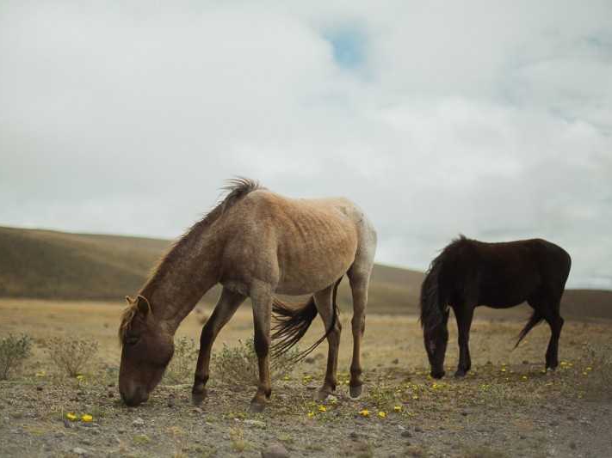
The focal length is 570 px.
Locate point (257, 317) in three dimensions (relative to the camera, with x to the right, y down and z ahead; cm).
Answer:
(-60, 110, 712)

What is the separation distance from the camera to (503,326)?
2802 centimetres

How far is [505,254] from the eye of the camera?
43.6 ft

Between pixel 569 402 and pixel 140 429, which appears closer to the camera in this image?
pixel 140 429

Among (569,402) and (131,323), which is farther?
(569,402)

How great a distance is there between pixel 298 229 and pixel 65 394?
381 centimetres

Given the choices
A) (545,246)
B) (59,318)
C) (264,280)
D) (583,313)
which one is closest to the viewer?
(264,280)

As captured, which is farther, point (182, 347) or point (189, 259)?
point (182, 347)

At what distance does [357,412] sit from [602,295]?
63133 millimetres

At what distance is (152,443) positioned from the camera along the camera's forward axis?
5532 millimetres

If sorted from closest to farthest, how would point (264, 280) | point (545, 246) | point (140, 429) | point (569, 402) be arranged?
1. point (140, 429)
2. point (264, 280)
3. point (569, 402)
4. point (545, 246)

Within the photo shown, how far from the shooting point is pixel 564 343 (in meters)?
18.2

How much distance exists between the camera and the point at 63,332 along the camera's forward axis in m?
25.2

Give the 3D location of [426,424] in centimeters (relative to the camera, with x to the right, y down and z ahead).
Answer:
(148, 241, 706)

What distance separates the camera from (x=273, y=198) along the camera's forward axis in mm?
7815

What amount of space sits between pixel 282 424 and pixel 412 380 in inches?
220

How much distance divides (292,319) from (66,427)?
15.1 ft

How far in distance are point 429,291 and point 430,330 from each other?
0.88 meters

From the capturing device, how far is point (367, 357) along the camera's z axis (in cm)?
1778

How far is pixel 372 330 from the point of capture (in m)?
31.3

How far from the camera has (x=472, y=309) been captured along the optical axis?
12.7 m

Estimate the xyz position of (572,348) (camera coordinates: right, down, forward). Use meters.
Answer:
(7.87, 3.53, 16.99)

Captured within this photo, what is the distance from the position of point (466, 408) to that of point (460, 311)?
187 inches
